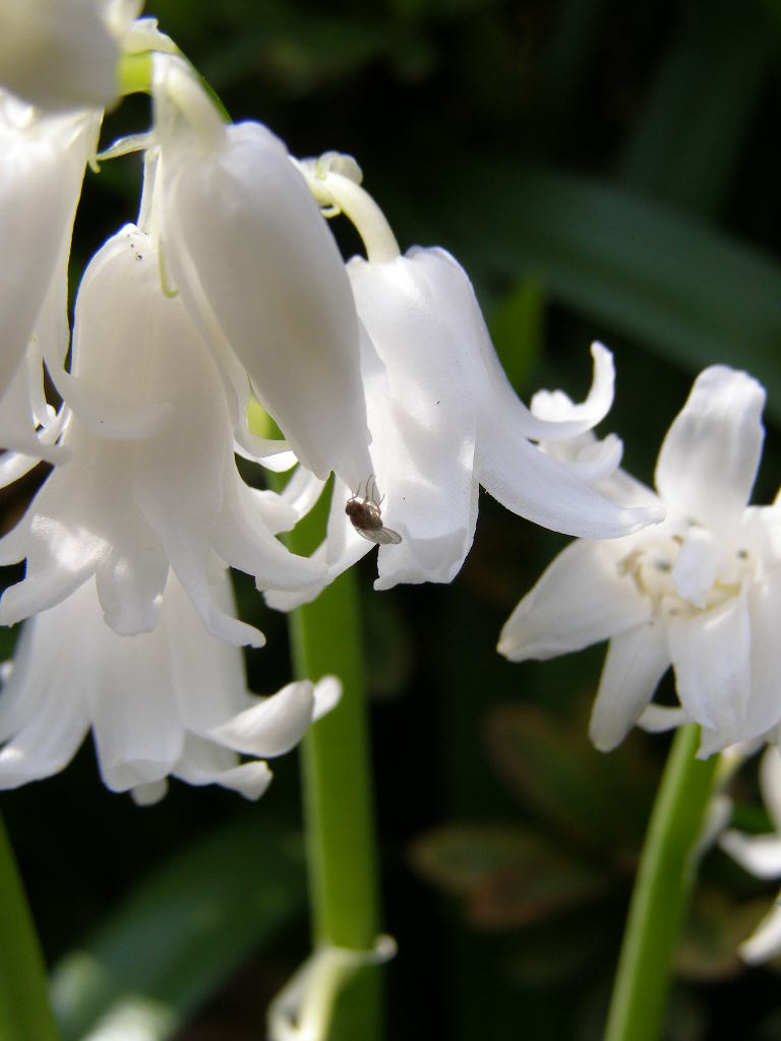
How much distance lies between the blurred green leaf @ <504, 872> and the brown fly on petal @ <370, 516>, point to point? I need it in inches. ~3.5 inches
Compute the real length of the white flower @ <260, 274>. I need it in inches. ~0.8 inches
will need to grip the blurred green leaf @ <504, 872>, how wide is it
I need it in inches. ~0.4 inches
